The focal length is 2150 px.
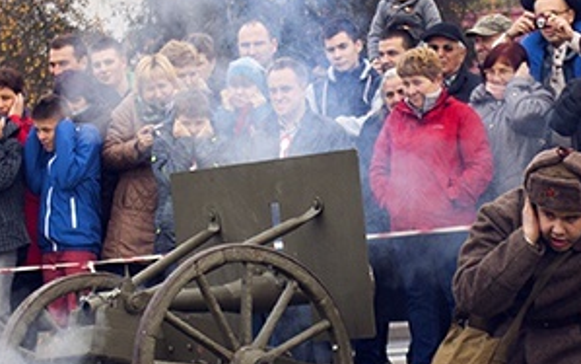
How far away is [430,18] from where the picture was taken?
46.8ft

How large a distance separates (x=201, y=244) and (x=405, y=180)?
2.41 metres

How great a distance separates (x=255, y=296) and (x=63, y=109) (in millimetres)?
3868

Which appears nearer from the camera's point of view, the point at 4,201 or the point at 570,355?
the point at 570,355

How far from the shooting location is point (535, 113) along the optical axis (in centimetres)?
1249

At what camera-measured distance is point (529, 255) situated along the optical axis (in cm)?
919

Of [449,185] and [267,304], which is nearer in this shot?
[267,304]

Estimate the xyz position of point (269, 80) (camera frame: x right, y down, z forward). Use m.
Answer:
(-0.13, -0.60, 12.77)

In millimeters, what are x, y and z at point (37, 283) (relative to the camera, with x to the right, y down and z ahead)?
(-1542, 617, 13177)

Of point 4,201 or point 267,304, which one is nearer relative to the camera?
point 267,304

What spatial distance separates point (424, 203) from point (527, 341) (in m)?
2.72

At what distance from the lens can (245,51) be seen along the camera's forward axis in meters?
13.8

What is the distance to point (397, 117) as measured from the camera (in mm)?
12240

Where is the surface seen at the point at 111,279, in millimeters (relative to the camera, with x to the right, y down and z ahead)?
(-834, 453, 10065)

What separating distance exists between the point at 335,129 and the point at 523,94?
1.13 metres

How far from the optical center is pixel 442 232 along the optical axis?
1207 cm

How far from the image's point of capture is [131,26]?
21755 mm

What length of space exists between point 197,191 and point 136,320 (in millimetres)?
1116

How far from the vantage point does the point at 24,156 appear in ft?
42.9

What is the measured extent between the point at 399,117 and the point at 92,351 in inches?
143

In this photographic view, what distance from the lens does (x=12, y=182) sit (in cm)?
1301
